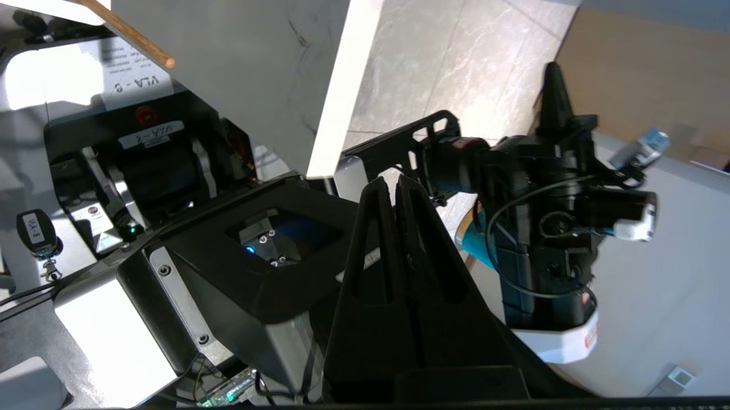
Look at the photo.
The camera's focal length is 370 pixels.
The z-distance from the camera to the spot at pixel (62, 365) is 34.0 centimetres.
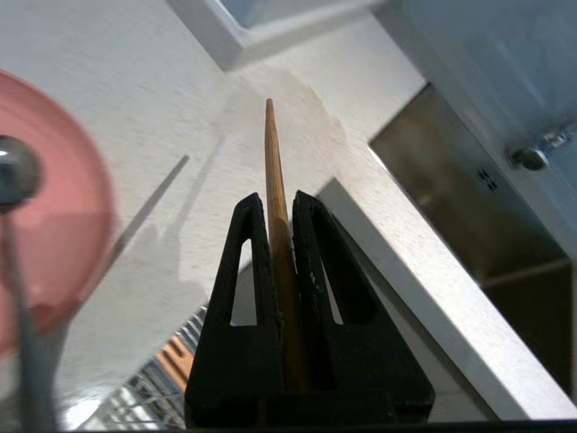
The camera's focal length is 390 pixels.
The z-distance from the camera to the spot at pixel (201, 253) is 29.8 centimetres.
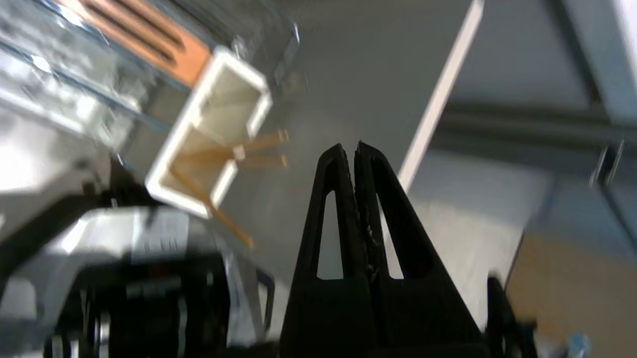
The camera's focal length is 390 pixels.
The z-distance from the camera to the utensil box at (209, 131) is 44.8 centimetres.
